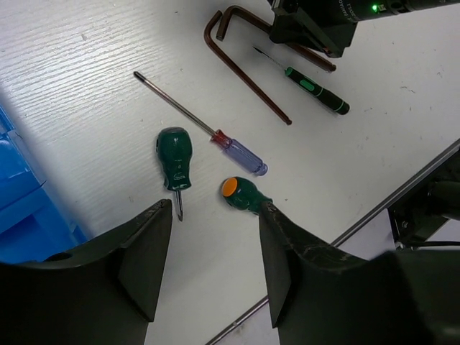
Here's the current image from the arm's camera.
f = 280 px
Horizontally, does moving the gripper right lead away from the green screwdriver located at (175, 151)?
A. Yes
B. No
A
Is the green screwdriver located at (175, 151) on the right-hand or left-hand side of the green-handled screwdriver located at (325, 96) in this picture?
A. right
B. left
B
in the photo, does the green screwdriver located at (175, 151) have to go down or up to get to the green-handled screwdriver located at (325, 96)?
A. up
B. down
A
